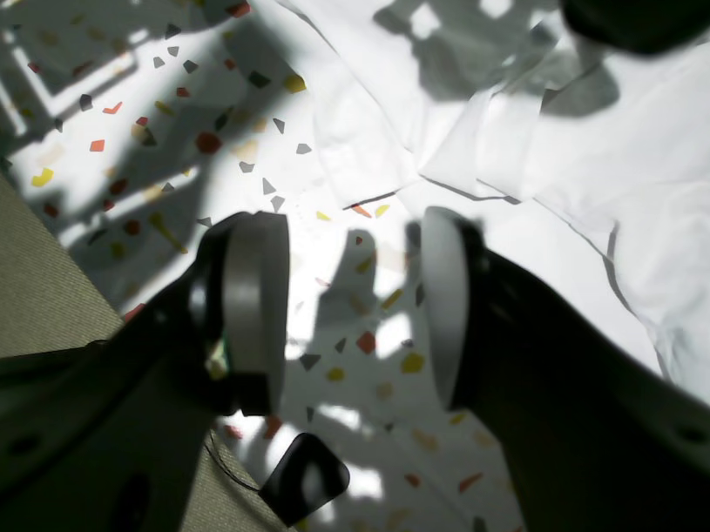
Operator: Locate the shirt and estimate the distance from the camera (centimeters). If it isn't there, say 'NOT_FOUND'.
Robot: (706, 203), 26.5 centimetres
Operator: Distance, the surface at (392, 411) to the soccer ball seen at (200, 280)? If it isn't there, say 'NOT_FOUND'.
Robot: NOT_FOUND
